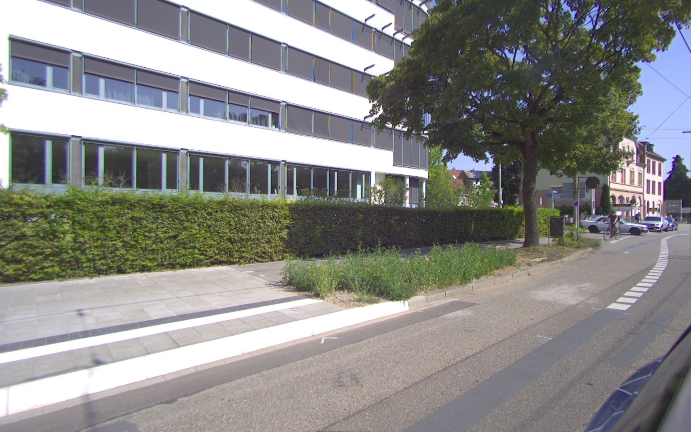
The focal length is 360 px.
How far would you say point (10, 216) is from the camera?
6.57 metres

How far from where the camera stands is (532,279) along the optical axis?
862 cm

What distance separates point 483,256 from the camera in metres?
8.94

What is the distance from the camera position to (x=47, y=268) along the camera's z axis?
279 inches

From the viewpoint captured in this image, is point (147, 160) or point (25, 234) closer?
point (25, 234)

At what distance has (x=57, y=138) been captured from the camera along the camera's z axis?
520 inches

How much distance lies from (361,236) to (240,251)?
14.5 ft

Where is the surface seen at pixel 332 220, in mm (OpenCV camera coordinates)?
(-259, 255, 11388)

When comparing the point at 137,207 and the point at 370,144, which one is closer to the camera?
the point at 137,207

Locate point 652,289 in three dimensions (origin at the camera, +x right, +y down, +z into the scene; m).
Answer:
(6.18, 1.48, 7.08)

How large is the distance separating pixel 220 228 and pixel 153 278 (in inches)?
83.0

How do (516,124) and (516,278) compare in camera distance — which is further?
(516,124)

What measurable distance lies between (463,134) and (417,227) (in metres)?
4.42

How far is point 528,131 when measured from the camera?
12790 millimetres

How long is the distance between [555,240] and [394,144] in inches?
471

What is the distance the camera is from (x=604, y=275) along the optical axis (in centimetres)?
882

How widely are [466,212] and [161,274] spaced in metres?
13.1

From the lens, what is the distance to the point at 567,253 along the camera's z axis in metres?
12.6

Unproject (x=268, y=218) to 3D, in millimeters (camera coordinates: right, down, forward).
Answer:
(-2025, 181, 9962)

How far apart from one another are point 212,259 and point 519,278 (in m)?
7.67

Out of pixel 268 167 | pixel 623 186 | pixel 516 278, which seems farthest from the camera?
pixel 623 186

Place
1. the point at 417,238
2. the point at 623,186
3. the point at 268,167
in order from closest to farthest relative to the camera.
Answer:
the point at 417,238 → the point at 268,167 → the point at 623,186

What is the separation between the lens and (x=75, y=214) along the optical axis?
714 cm
